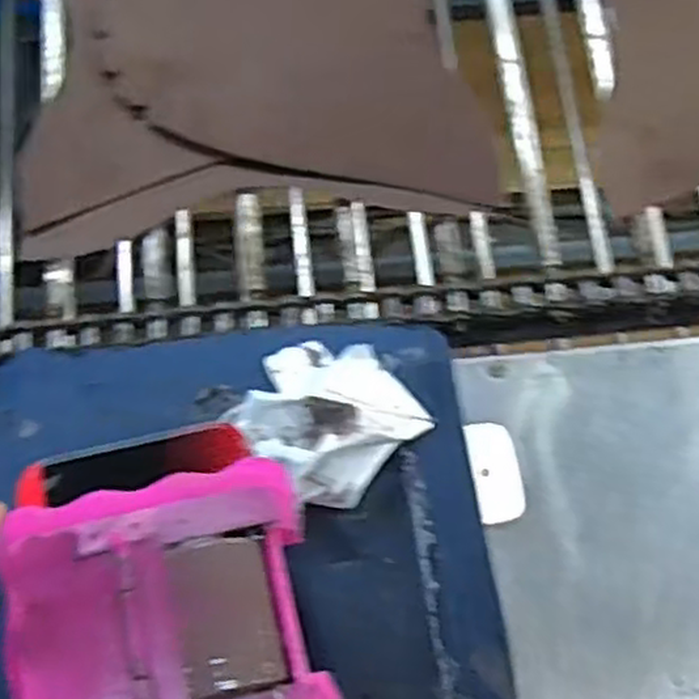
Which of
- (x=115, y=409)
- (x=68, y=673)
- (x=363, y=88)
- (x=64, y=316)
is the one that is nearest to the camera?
(x=68, y=673)

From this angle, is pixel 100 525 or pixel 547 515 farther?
pixel 547 515

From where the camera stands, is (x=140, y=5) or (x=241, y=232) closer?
(x=241, y=232)

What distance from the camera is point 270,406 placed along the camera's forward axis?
1.360ft

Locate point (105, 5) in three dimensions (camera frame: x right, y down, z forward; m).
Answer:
(-0.156, -0.216, 0.584)

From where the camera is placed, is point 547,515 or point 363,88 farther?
point 363,88

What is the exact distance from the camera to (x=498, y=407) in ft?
1.53

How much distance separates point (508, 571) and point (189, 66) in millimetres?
358

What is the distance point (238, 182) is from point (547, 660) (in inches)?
12.54

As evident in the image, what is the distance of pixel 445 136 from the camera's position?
1.762ft

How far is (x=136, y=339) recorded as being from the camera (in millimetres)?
499

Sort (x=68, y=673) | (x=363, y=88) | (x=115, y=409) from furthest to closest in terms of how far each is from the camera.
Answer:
(x=363, y=88)
(x=115, y=409)
(x=68, y=673)

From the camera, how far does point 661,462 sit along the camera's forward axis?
1.508ft

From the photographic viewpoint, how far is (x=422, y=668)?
0.41 meters

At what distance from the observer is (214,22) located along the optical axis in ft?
1.88

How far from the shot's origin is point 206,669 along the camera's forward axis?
11.24 inches

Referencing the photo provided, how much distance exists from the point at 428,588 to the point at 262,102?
30.6 cm

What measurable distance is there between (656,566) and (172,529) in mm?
258

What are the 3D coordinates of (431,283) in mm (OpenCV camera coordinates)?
(46, -36, 516)

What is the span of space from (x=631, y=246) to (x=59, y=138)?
1.136 feet

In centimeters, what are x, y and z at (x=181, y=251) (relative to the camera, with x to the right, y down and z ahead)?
(-9.9, -5.6, 52.2)

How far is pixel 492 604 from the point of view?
422 mm

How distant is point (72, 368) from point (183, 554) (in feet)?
0.64
